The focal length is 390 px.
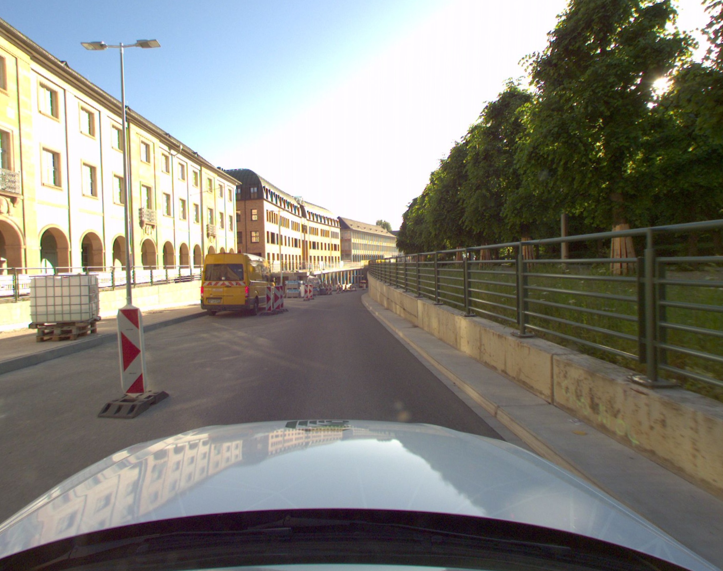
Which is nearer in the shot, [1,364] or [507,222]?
[1,364]

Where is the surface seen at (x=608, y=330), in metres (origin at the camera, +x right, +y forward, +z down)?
(2.18, 3.83, 0.39)

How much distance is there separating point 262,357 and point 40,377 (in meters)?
3.51

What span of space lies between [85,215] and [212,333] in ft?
65.1

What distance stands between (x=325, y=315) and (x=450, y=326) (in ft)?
26.3

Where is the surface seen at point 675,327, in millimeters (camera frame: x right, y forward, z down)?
(2769, 3891, 365)

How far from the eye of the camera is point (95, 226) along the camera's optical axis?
2404cm

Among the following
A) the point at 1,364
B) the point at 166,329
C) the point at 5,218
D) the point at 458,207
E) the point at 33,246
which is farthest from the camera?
the point at 458,207

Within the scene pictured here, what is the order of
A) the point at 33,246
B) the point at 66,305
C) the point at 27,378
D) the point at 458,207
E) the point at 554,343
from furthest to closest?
the point at 458,207, the point at 33,246, the point at 66,305, the point at 27,378, the point at 554,343

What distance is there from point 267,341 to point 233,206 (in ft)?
157

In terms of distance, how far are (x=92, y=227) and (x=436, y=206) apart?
23.4m

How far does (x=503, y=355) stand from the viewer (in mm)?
5590

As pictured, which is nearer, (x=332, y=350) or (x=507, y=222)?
(x=332, y=350)

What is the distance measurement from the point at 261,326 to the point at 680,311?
9.70 meters

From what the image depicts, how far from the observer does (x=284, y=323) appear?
12.5m

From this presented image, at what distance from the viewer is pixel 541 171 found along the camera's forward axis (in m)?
15.9

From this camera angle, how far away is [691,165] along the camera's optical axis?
44.1ft

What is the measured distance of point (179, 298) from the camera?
25789 mm

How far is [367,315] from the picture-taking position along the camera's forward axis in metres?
15.3

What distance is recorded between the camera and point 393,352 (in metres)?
7.70

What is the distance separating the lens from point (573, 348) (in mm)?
4627

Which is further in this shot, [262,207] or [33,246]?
[262,207]

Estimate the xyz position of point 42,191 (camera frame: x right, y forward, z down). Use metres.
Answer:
(-17.82, 19.38, -5.16)
